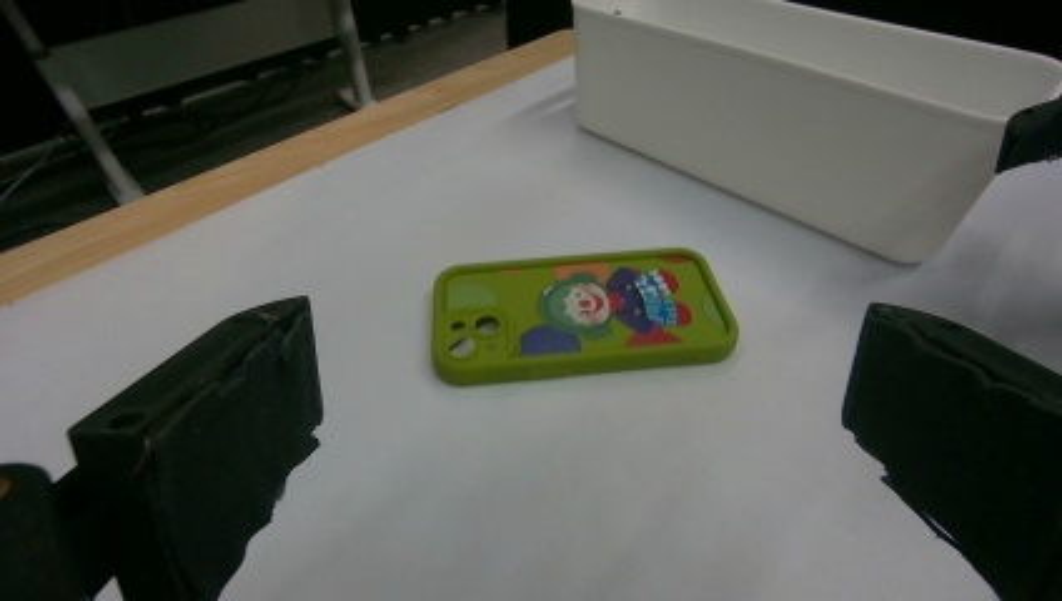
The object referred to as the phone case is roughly 14.8 centimeters long.
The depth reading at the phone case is 27.8 centimeters.
